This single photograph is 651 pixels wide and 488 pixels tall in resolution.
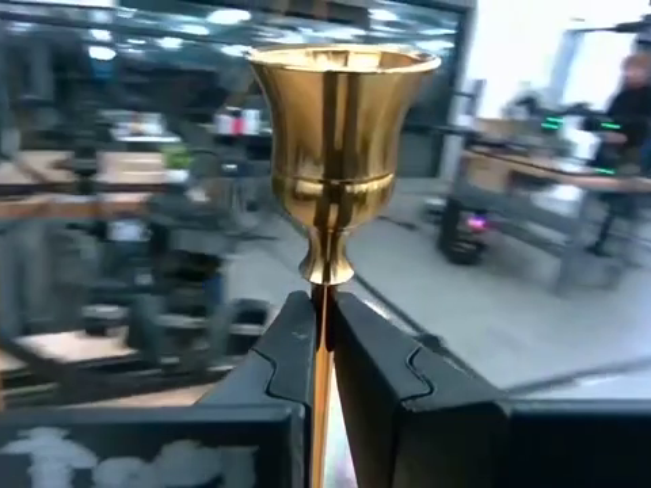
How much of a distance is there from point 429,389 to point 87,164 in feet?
5.77

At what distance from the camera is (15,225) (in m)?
1.20

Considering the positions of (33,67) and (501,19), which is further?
(501,19)

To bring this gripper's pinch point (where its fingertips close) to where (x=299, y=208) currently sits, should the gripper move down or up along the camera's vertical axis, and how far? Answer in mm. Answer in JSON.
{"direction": "up", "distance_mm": 25}

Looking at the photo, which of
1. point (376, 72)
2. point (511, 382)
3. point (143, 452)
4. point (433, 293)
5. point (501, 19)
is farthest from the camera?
point (501, 19)

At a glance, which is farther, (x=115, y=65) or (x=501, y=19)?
(x=501, y=19)

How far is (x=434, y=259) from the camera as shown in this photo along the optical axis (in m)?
3.45

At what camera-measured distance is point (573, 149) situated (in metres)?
3.27

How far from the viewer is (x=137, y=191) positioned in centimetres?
139.8

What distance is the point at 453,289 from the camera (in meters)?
2.99

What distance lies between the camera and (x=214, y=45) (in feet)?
12.80

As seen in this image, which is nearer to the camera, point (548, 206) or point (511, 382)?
point (511, 382)

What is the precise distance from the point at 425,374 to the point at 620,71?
3.89 m

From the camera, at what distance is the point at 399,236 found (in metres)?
3.87

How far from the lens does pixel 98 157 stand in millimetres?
1614

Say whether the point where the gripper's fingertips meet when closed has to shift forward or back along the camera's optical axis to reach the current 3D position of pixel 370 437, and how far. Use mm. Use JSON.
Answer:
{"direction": "back", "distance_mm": 34}

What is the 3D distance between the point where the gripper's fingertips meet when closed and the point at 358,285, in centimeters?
277.1

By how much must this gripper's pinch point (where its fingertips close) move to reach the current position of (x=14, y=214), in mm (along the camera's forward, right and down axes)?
(1084, -908, -102)

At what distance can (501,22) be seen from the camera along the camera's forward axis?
13.656 feet

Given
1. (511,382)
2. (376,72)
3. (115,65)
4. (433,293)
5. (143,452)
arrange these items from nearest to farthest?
(143,452)
(376,72)
(511,382)
(433,293)
(115,65)

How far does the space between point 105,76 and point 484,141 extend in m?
3.31

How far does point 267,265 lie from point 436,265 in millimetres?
1253

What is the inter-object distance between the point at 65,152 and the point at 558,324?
2750mm

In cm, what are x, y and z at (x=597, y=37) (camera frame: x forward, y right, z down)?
(333.8, 198.5, -151.6)

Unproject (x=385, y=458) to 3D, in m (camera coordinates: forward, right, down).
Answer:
(0.069, 0.009, 0.034)

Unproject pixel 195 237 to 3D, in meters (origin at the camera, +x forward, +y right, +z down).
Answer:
(0.414, -0.125, -0.006)
